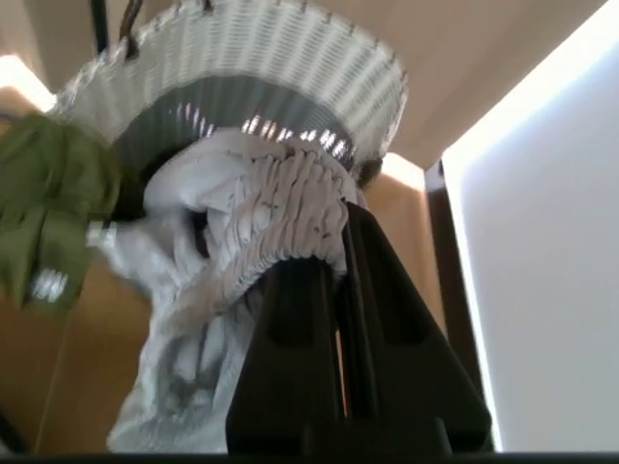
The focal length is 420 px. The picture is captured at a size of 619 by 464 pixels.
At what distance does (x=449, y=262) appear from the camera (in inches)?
41.17

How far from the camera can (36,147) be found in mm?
372

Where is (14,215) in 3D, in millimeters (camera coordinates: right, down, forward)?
(-260, -14, 363)

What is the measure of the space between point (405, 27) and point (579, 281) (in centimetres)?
57.3

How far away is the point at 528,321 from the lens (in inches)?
31.61

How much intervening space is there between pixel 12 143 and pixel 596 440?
0.870 metres

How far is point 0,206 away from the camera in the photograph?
0.366m

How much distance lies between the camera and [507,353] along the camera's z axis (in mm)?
833

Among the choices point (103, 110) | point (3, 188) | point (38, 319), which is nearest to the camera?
point (3, 188)

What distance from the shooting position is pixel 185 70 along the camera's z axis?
0.625 metres

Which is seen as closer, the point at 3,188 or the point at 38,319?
the point at 3,188

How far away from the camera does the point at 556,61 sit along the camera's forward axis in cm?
82.4

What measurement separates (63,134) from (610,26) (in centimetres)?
86.9

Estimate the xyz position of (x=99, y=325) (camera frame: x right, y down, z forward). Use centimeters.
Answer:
(-37.3, 16.7, 73.8)

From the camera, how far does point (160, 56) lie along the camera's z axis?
1.875 feet

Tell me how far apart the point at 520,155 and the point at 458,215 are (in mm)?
210

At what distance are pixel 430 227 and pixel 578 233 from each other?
409 mm

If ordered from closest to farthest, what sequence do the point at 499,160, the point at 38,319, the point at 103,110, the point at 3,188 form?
the point at 3,188 → the point at 103,110 → the point at 38,319 → the point at 499,160

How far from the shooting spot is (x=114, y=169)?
424 mm

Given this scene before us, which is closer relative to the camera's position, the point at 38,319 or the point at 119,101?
the point at 119,101

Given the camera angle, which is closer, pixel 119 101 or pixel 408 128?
pixel 119 101

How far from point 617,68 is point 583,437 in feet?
2.009

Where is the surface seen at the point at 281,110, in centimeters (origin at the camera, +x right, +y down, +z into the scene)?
(-5.0, -22.1, 76.7)
